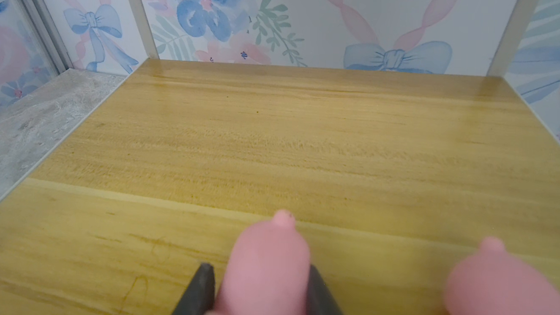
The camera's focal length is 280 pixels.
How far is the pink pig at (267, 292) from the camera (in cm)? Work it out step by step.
Physical size ≈ 2.5 cm
Endpoints: (217, 296), (306, 290)
Size in pixels = √((306 − 217)² + (296 − 290)²) = 89 px
Distance from the camera = focal length × physical size / size in pixels = 280 × 2.5 / 89 = 7.9 cm
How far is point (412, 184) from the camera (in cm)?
14.2
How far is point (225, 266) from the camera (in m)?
0.117
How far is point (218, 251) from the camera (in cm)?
12.2
